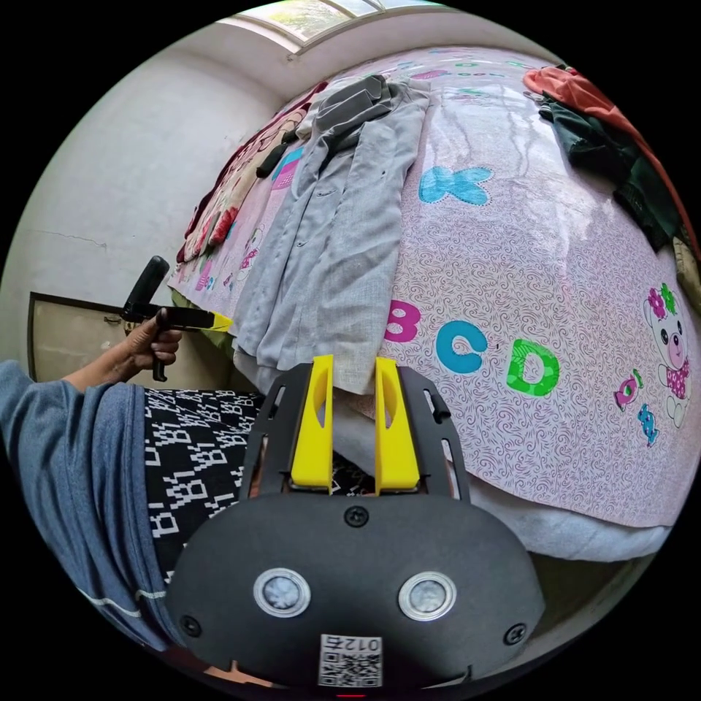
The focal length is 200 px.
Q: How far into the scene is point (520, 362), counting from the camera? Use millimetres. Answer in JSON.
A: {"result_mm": 144}
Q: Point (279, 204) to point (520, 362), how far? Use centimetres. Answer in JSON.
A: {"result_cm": 58}
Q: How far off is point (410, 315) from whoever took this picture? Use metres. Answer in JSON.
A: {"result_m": 0.21}
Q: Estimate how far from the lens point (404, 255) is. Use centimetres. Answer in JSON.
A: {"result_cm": 22}
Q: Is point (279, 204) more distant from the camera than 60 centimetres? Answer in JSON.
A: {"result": false}
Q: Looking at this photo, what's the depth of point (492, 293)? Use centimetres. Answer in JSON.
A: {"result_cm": 17}
